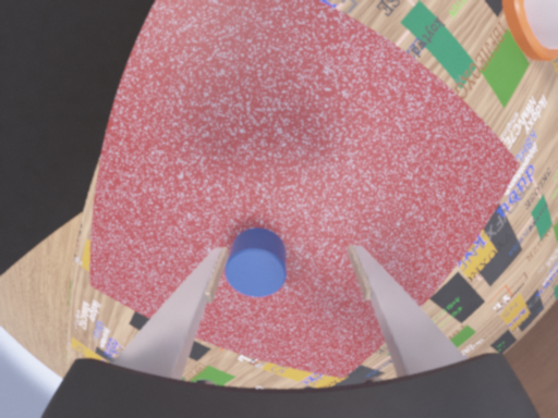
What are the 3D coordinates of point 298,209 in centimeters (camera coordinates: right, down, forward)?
(1.6, 0.0, 21.1)

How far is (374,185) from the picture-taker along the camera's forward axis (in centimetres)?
20.1

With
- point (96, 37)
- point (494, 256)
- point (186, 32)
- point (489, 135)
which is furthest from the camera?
point (96, 37)

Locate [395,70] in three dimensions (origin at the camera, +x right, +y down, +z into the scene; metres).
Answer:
(0.090, -0.107, 0.164)

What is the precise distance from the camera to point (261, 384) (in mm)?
328

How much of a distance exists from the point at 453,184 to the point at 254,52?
20.6 centimetres

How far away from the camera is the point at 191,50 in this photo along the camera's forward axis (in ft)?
0.53

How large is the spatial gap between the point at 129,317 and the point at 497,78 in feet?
1.63

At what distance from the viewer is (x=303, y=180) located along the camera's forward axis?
7.91 inches

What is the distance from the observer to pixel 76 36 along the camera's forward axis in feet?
1.04

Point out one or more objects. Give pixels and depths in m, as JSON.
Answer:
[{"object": "cylinder", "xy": [256, 262], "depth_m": 0.189}]

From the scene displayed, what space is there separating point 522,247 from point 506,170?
0.13m

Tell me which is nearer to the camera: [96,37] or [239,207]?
[239,207]

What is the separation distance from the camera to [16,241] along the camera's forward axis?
0.46m

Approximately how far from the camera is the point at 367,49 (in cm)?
15.9

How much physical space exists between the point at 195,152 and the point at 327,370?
1.070 ft

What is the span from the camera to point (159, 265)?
0.24 meters

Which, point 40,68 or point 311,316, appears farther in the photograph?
point 40,68
